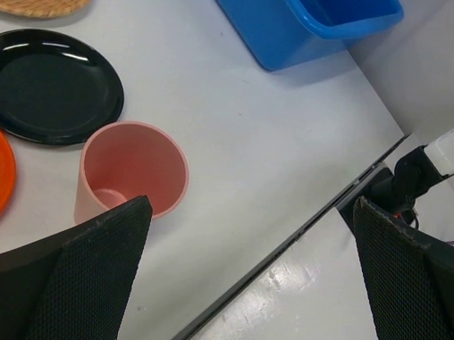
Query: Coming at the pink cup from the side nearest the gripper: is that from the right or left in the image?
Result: right
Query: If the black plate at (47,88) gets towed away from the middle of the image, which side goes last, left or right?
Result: right
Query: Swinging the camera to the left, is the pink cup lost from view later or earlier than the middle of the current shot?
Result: later
